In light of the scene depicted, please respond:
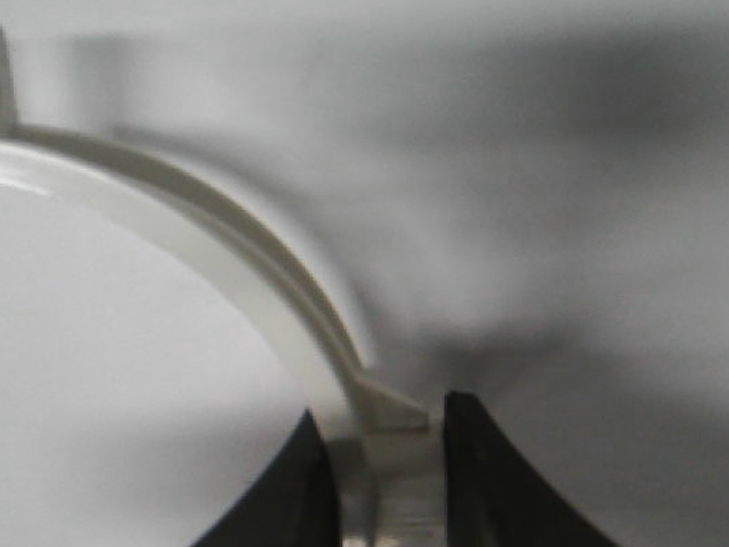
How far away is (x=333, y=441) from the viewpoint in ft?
0.324

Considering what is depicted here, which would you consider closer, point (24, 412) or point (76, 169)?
point (76, 169)

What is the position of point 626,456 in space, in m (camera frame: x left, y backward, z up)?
(-0.049, -0.127, -0.034)

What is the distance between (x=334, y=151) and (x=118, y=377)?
62 millimetres

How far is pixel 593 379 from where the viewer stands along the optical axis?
125 millimetres

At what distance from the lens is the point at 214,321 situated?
13.1 cm

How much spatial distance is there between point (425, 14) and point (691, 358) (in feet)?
0.254

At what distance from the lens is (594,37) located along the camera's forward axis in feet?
0.374

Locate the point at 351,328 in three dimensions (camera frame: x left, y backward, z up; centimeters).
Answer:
(0.2, -12.8, -1.0)

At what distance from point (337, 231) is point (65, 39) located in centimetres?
5.9

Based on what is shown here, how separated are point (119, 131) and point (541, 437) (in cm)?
9.6

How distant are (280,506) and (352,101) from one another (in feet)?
0.230

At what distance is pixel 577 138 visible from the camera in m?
0.117

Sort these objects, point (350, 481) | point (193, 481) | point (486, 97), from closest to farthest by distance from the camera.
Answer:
point (350, 481) < point (486, 97) < point (193, 481)

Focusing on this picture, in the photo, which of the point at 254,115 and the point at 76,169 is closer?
the point at 76,169

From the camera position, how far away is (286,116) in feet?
0.400

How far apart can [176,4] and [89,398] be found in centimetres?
7.7

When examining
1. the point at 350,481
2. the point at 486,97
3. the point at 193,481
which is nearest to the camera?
the point at 350,481

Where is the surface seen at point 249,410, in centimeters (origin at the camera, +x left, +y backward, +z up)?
(2.2, -13.3, -2.7)

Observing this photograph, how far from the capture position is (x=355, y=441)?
0.331ft

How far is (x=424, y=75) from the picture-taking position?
11.8 cm

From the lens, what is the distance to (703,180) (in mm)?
116

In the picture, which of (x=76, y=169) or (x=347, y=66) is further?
(x=347, y=66)
